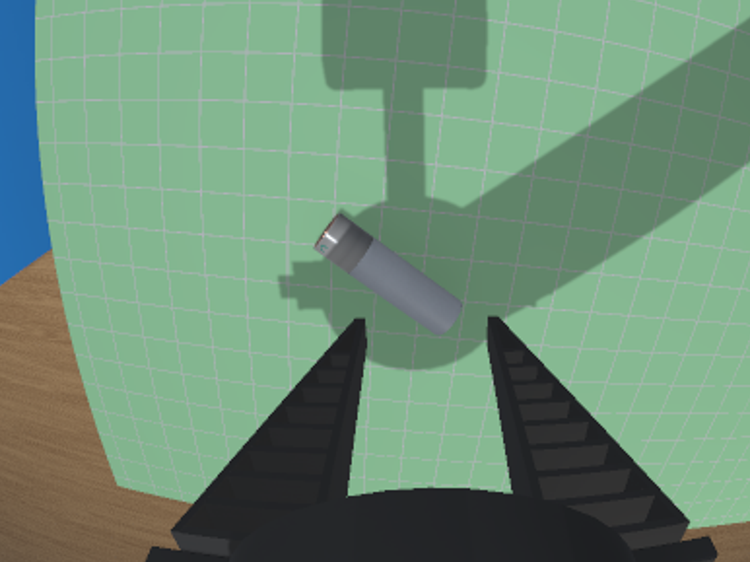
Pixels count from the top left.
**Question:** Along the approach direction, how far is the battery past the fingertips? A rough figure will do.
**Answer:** Approx. 39 mm.

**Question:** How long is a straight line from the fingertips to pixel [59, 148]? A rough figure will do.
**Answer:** Approx. 192 mm.

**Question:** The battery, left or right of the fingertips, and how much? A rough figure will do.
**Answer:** Left by 15 mm.

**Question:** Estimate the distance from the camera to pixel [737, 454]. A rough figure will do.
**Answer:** Approx. 283 mm.

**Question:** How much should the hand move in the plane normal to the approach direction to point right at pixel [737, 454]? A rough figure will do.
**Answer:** Right by 200 mm; down by 134 mm.

